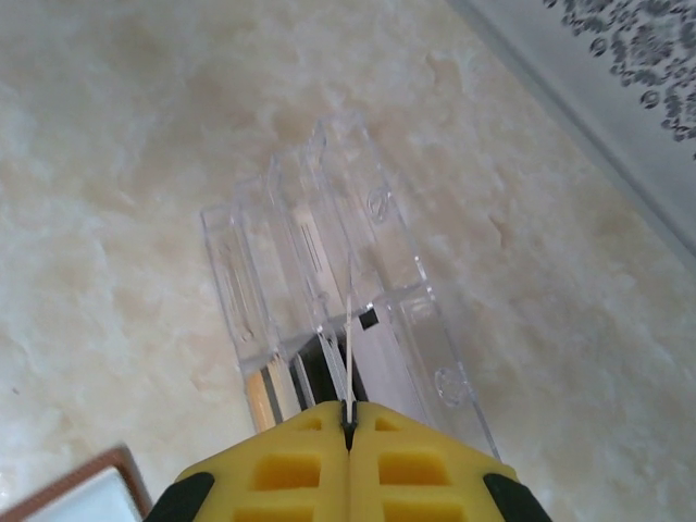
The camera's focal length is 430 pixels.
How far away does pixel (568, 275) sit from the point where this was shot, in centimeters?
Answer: 32.1
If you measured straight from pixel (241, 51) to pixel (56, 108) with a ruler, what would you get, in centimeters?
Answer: 14.8
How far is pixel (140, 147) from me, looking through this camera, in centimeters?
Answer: 31.3
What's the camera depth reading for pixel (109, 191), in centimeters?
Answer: 29.9
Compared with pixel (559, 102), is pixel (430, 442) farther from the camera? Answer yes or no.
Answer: No.
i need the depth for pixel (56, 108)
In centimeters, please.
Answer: 31.5
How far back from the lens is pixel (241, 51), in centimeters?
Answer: 35.4
